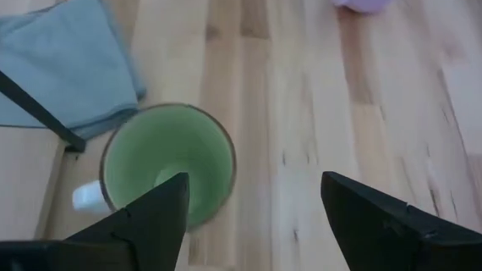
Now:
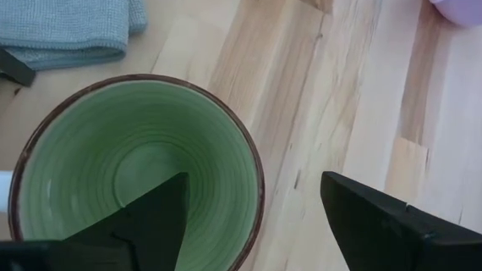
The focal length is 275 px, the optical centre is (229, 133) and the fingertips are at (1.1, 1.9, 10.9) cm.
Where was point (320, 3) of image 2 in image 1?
[260, 33]
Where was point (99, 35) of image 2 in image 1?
[119, 103]
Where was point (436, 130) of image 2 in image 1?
[382, 90]
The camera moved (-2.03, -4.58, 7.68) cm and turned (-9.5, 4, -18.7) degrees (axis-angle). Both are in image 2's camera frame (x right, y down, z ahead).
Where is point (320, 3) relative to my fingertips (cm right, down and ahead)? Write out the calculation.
Same point in image 1: (260, 33)
Lens distortion: small
With the camera's turn undone = (260, 33) rotated by (9.5, -4, 18.7) degrees = (283, -7)
Parallax in x = 283 - 320 = -37 px
Pixels from centre = 283 - 229 = 54 px
Depth = (focal length × move right - pixels from centre × move ahead) / parallax = (275 × (-2.03) - 54 × 7.68) / (-37) = (-558.25 - 414.72) / (-37) = -972.97 / (-37) = 26.3 cm
Right of the camera = (x - centre x) × depth / focal length = (320 - 229) × 26.3 / 275 = 8.7 cm
Down from the camera = (y - centre y) × depth / focal length = (3 - 133) × 26.3 / 275 = -12.4 cm
Offset = (right, down, depth) - fingertips = (8.7, -12.4, 26.3) - (1.1, 1.9, 10.9) = (7.6, -14.3, 15.4) cm
Between the fingers? no
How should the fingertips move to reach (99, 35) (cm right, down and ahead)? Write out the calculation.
Same point in image 1: (119, 103)
Lens distortion: small
With the camera's turn undone = (119, 103) rotated by (9.5, -4, 18.7) degrees = (115, 15)
Parallax in y = 15 - 35 = -20 px
Pixels from centre = 15 - 133 = -118 px
Depth = (focal length × move down - pixels from centre × move ahead) / parallax = (275 × (-4.58) - (-118) × 7.68) / (-20) = (-1259.5 - (-906.24)) / (-20) = -353.26 / (-20) = 17.7 cm
Right of the camera = (x - centre x) × depth / focal length = (99 - 229) × 17.7 / 275 = -8.4 cm
Down from the camera = (y - centre y) × depth / focal length = (35 - 133) × 17.7 / 275 = -6.3 cm
Offset = (right, down, depth) - fingertips = (-8.4, -6.3, 17.7) - (1.1, 1.9, 10.9) = (-9.5, -8.2, 6.8) cm
Between the fingers? no
